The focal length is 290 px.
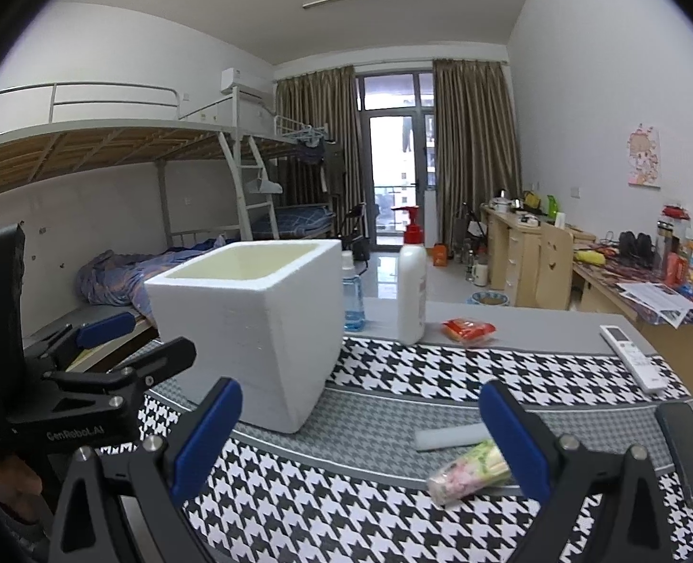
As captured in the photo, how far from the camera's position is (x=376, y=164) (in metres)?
3.808

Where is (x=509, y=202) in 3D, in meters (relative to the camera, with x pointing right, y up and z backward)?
(1.585, 0.796, -2.475)

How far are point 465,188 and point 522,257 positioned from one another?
6.925ft

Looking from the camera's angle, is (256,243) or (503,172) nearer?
(256,243)

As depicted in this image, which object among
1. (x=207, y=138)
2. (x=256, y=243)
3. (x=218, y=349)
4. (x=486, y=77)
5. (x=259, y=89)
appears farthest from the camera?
(x=259, y=89)

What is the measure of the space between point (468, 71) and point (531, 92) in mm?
1072

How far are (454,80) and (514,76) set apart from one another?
80.7 cm

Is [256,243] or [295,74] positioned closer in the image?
[256,243]

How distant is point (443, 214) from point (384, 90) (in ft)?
6.447

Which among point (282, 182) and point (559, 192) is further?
point (282, 182)

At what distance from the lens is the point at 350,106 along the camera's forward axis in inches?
136.07

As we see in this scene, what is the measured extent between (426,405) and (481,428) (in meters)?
0.072

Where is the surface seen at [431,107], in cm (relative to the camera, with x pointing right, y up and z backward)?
(110.9, 236.2, -329.9)

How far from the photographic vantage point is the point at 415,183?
3.712 metres

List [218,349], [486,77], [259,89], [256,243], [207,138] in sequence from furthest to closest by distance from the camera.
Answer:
[259,89], [486,77], [207,138], [256,243], [218,349]

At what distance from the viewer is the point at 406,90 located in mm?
3350

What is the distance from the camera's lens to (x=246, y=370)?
241 millimetres

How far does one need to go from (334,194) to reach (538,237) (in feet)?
8.855

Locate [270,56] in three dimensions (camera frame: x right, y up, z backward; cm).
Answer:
(-115.0, 330.0, -322.5)

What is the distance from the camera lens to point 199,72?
2.311 meters

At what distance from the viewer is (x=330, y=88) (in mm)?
3435

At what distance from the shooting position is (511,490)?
16.9 centimetres

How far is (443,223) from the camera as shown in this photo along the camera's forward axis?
11.630 feet
